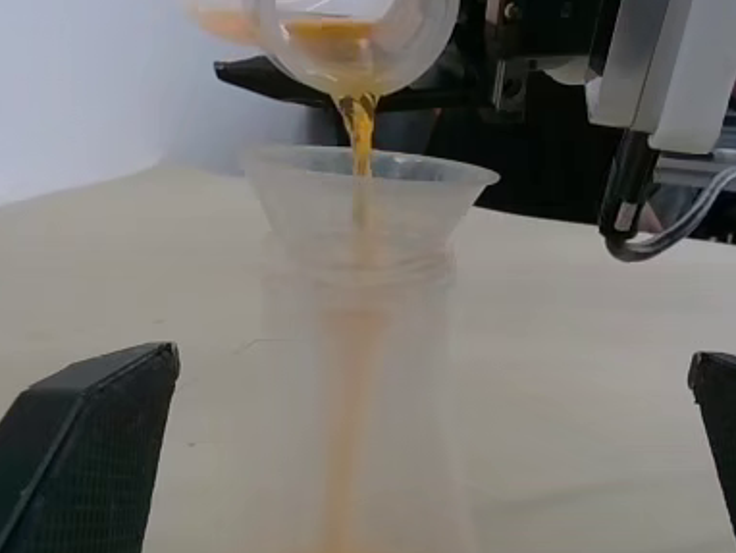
Which is the more faraway one, the spot at pixel (74, 440) or the spot at pixel (463, 66)? spot at pixel (463, 66)
Camera-to-spot at pixel (609, 27) range, in m? Just the number. 0.20
Are the camera and the spot at pixel (41, 399) less than 0.05 metres apart? True or false? false
